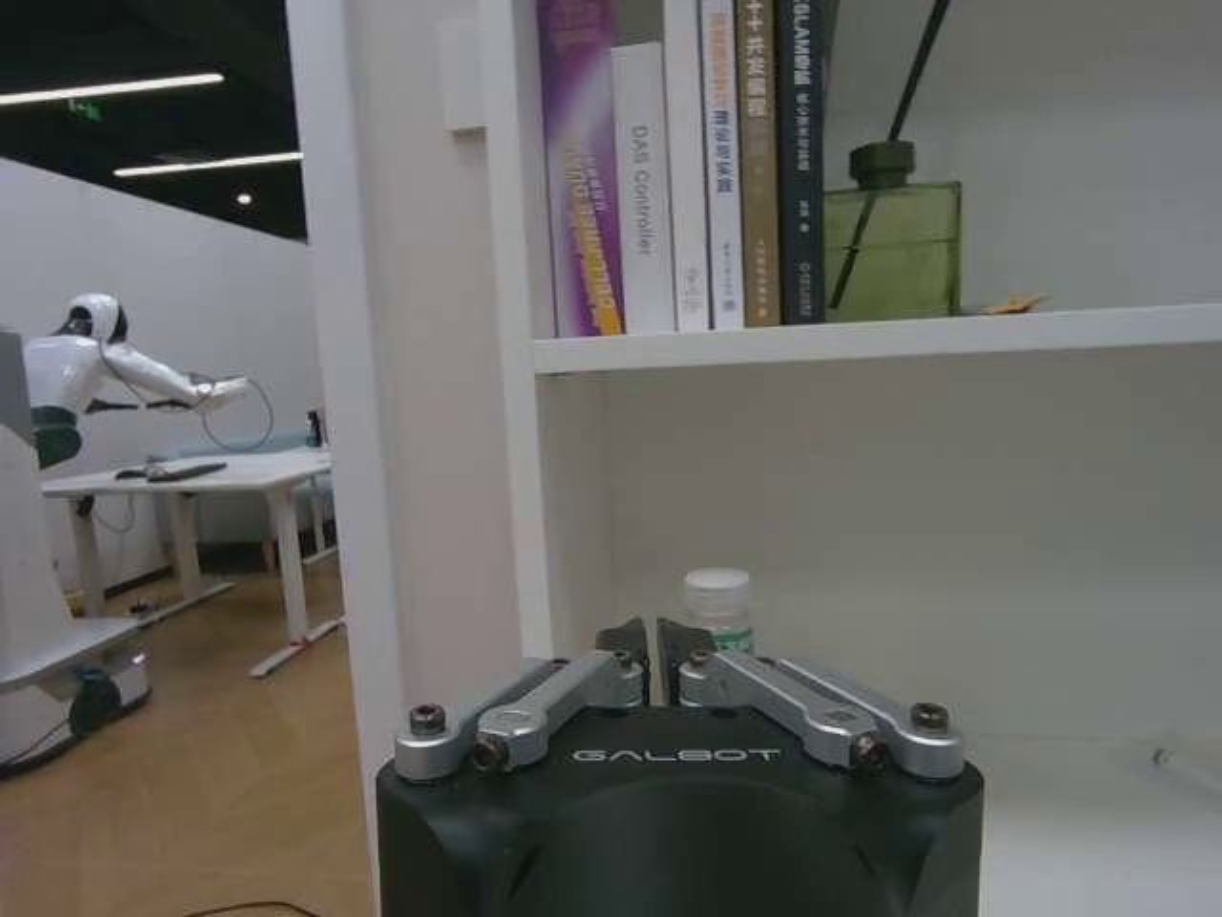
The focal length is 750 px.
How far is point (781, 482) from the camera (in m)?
0.633
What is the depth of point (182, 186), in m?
6.040
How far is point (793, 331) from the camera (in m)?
0.387
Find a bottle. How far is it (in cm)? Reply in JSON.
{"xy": [715, 593], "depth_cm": 43.1}
